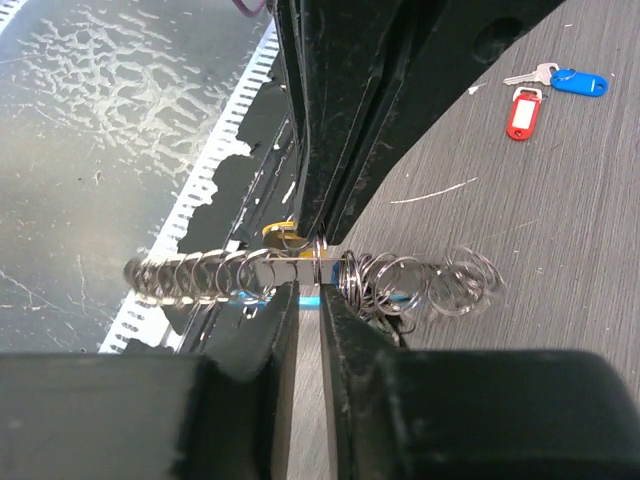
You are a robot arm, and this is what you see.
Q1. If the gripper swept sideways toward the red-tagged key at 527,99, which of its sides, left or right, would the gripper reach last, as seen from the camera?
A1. right

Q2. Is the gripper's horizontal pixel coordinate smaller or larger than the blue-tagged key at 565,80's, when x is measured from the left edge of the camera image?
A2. smaller

